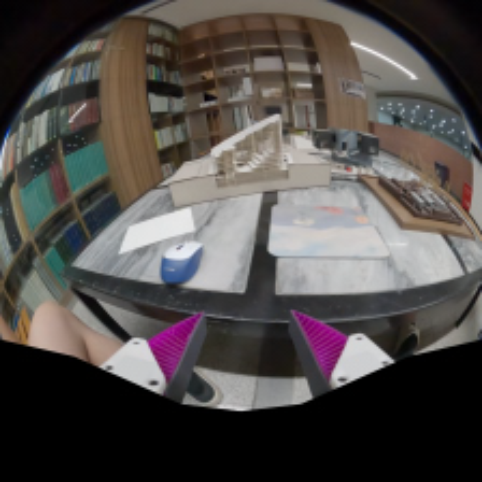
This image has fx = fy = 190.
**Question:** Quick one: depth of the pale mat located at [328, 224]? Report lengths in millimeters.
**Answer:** The pale mat located at [328, 224] sits about 405 millimeters away.

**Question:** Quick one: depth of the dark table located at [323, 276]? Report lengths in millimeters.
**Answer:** The dark table located at [323, 276] sits about 284 millimeters away.

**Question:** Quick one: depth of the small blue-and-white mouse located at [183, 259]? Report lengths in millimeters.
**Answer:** The small blue-and-white mouse located at [183, 259] sits about 312 millimeters away.

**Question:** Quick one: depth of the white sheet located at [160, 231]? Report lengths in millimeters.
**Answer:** The white sheet located at [160, 231] sits about 463 millimeters away.

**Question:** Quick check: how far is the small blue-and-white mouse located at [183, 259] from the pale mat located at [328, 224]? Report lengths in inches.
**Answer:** It comes to 12.7 inches.

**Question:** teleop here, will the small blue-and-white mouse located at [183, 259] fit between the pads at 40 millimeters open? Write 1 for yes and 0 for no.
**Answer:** 0

